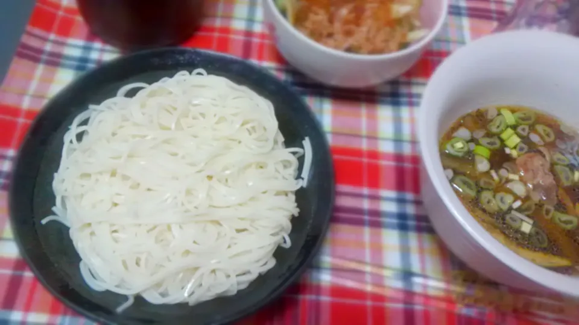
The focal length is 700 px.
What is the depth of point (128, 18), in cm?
49.6
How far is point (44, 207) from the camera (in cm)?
44.9
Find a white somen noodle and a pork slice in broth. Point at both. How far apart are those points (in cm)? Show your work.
White somen noodle: pixel (177, 188), depth ≈ 45.5 cm
Pork slice in broth: pixel (538, 177), depth ≈ 46.6 cm
Difference across the image ≈ 23.8 cm
Depth difference = 46.6 - 45.5 = 1.1 cm
Straight-line distance = √(difference across the image² + depth difference²) = √(23.8² + 1.1²) = 23.8 cm
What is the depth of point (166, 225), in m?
0.451
